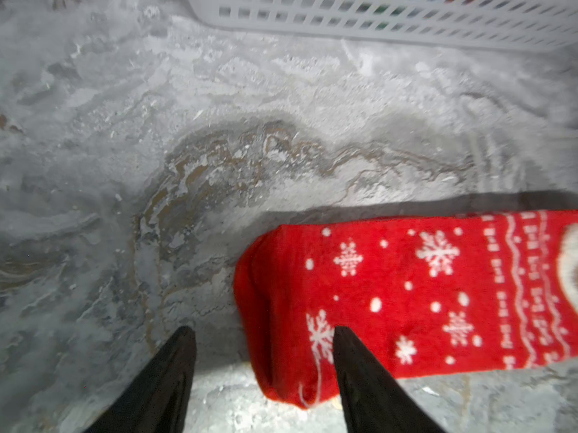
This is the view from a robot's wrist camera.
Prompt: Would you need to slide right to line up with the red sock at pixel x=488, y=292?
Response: Yes

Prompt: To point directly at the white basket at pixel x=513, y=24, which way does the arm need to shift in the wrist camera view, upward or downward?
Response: up

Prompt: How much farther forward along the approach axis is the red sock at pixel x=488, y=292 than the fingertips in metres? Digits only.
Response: 0.039

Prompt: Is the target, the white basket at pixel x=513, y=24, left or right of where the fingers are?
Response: right

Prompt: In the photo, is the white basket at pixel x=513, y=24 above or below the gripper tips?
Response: Above

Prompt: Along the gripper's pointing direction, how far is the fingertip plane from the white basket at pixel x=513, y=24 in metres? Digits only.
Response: 0.123

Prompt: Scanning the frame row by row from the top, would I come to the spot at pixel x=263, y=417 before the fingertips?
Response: No

